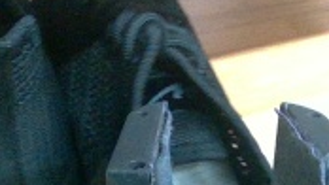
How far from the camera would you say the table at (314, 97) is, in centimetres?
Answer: 31.5
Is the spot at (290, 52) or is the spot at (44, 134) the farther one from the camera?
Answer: spot at (290, 52)
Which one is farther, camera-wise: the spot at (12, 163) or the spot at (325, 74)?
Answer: spot at (325, 74)
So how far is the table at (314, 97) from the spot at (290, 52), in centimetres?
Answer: 4.8
